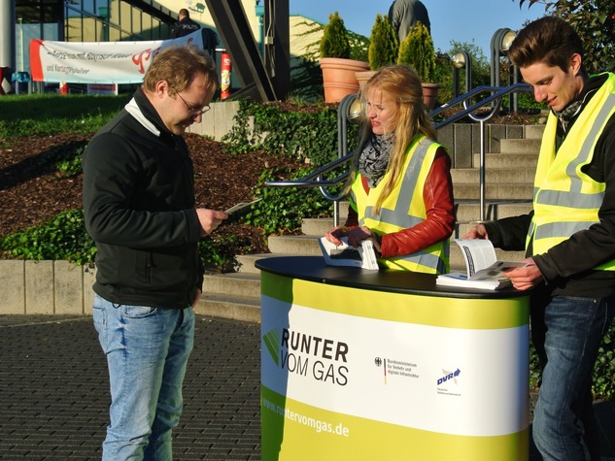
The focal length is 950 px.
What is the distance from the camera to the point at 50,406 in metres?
6.13

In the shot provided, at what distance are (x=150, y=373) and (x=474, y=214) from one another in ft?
20.4

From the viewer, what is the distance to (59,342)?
802cm

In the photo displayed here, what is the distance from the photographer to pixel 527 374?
11.3ft

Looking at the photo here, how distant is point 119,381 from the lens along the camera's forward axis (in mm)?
3573

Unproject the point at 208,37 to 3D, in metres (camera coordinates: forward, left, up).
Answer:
(17.03, 1.77, 3.46)

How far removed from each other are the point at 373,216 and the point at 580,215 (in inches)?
44.3

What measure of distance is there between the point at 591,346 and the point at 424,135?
4.10ft

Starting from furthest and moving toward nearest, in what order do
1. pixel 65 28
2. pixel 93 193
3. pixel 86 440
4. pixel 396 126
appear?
pixel 65 28, pixel 86 440, pixel 396 126, pixel 93 193

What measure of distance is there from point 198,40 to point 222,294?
29.8 ft

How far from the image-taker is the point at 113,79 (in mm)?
20419

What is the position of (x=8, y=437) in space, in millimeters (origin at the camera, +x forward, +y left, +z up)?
(5517, 1731, -1197)

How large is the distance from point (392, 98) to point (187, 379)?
330cm

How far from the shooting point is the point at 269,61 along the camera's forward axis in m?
14.4

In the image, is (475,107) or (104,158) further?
(475,107)

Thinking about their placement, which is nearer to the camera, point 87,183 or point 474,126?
point 87,183

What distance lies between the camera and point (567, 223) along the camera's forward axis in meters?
3.35

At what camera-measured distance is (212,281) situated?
9.38 m

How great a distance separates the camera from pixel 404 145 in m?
4.08

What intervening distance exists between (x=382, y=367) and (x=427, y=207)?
85 centimetres

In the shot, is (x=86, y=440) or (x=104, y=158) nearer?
(x=104, y=158)

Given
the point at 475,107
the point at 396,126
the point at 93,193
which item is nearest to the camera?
the point at 93,193

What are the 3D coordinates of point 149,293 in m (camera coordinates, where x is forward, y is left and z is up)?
(3.52, 0.59, -0.23)
